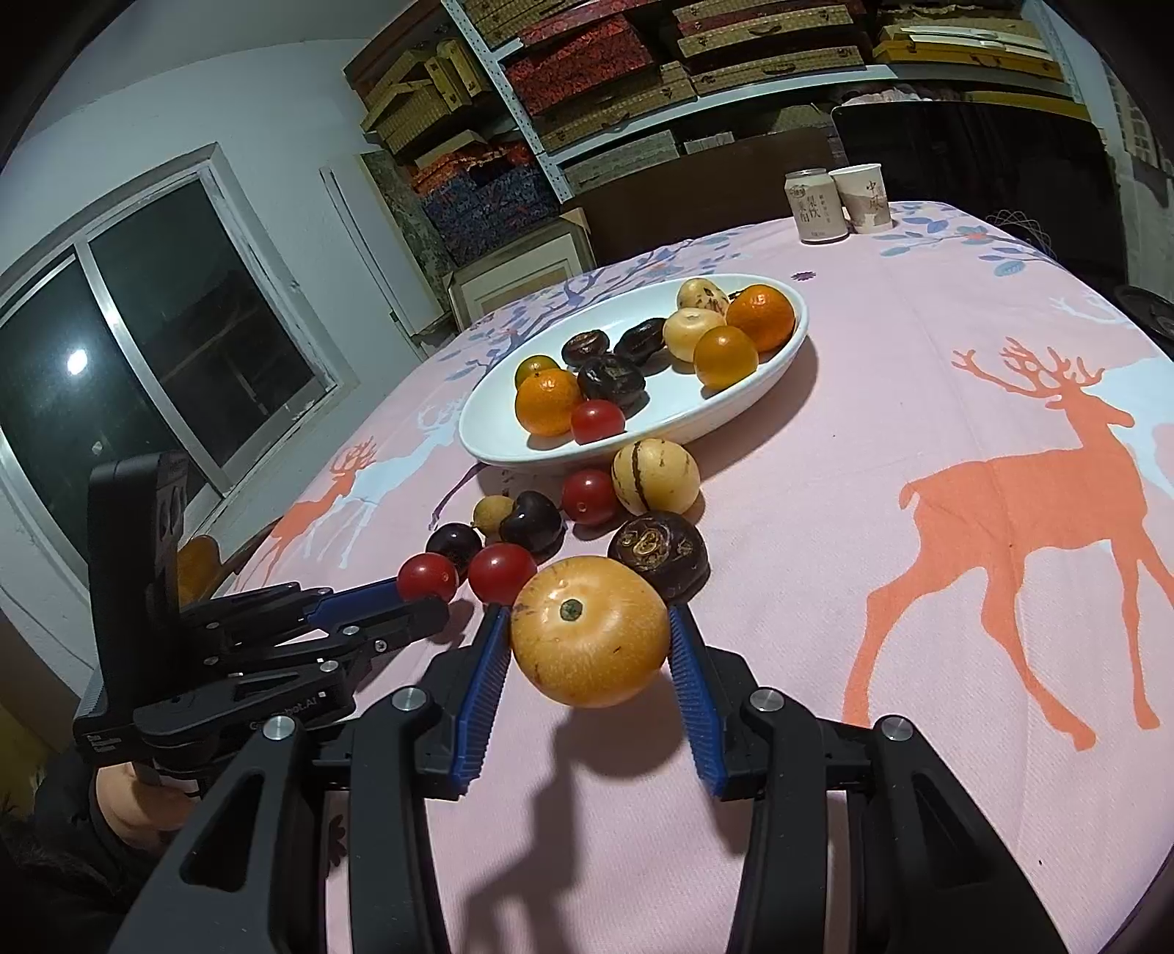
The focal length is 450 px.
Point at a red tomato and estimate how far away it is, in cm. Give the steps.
Position in the image: (499, 571)
Endpoints: (479, 598), (519, 546)
Apparent size = √((519 − 479)² + (598 − 546)²) = 66 px
Physical size ≈ 3.0 cm
Distance from the camera = focal length × physical size / apparent size = 450 × 3.0 / 66 = 20.5 cm
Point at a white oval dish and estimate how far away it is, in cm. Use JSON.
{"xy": [674, 419], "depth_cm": 20.0}
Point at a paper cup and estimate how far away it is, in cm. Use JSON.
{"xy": [862, 183], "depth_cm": 35.5}
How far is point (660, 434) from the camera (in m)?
0.20
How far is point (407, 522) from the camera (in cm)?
31.9
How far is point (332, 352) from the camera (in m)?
1.34
